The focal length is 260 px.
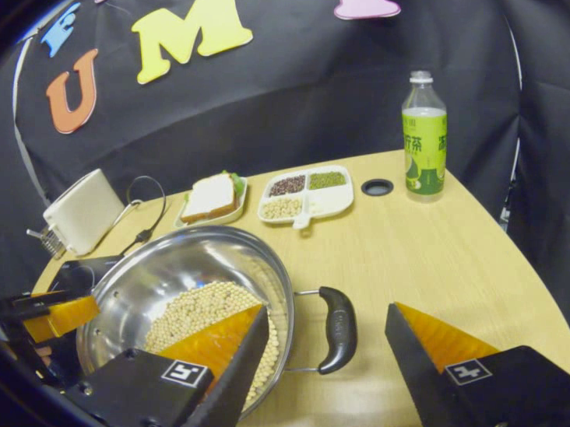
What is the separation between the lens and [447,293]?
0.651 feet

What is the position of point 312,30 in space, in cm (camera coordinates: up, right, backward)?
(50.6, 4.3, -45.3)

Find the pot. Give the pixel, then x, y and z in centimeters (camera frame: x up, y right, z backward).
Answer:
(166, 270), at (-8.4, -16.0, -30.0)

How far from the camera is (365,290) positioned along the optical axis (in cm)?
24.2

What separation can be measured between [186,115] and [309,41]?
0.390 m

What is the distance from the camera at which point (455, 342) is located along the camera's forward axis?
0.256 feet

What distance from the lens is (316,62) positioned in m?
0.506

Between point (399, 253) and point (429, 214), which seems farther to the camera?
point (429, 214)

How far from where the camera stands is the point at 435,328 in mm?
94

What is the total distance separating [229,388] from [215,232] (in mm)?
231

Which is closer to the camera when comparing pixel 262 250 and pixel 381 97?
pixel 262 250

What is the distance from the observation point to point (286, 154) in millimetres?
662

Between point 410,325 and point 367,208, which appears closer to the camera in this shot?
point 410,325

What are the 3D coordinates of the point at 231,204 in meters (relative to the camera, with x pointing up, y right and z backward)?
(0.017, -0.095, -0.436)

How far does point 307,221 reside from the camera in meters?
0.351

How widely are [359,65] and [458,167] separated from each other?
17.01 inches

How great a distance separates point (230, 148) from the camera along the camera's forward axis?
0.661 metres

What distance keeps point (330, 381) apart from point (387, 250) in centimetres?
18.1
